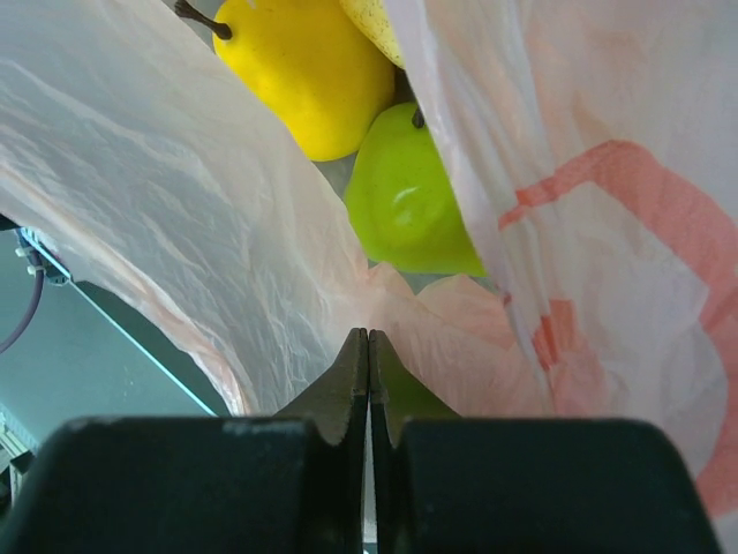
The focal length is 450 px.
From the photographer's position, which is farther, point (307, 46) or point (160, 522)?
point (307, 46)

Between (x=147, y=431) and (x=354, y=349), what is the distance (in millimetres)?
91

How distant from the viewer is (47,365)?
52.9cm

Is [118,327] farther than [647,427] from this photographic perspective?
Yes

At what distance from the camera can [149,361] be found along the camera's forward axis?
0.42m

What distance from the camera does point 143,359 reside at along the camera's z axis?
1.393ft

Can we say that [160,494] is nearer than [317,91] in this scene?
Yes

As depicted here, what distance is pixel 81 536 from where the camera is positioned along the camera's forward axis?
0.094ft

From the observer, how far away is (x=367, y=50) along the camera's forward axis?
0.20m

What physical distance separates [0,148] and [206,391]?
0.900 ft

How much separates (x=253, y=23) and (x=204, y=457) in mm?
201

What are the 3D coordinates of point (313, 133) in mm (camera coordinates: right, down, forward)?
(-28, -68, 208)

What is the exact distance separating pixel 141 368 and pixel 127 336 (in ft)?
0.11

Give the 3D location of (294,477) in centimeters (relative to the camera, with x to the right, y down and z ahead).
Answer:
(-0.6, 1.4, 3.3)

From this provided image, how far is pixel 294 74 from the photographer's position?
19.2cm

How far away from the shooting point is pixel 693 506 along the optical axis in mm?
30

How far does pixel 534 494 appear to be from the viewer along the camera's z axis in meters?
0.03
